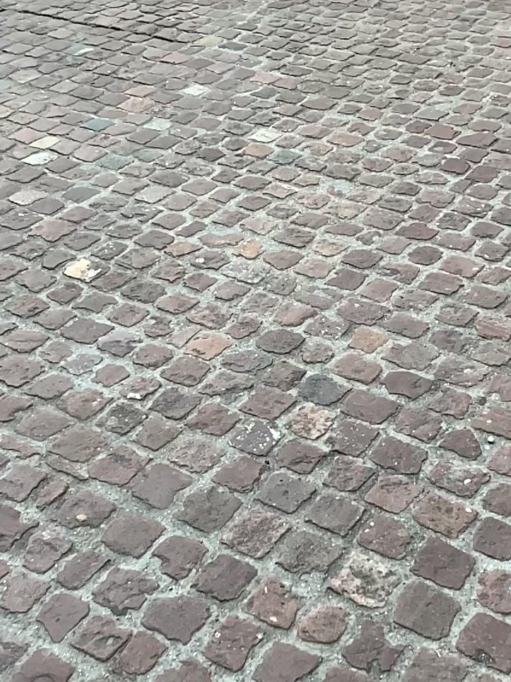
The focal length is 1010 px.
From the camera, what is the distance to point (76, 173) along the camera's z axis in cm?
323

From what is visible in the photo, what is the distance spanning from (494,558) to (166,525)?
61 centimetres

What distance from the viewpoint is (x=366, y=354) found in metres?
2.34

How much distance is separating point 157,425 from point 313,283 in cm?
67

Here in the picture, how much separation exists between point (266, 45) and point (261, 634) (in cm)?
306

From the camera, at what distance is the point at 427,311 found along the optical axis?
8.15ft

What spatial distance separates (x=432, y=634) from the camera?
1659 millimetres

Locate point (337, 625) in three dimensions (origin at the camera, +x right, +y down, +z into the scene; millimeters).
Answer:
(138, 478, 1682)

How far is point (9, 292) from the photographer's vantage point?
2635mm

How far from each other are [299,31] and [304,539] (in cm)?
302

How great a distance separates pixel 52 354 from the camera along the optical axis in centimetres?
240

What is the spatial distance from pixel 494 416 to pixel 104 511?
33.1 inches

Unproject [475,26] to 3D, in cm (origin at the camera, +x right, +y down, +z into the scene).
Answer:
(93, -133, 431)

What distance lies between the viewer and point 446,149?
3.25 meters

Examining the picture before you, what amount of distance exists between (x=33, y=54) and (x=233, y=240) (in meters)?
1.88

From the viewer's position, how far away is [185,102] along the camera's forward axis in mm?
3705

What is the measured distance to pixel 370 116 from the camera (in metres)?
3.51

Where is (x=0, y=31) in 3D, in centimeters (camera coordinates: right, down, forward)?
(-112, -136, 452)
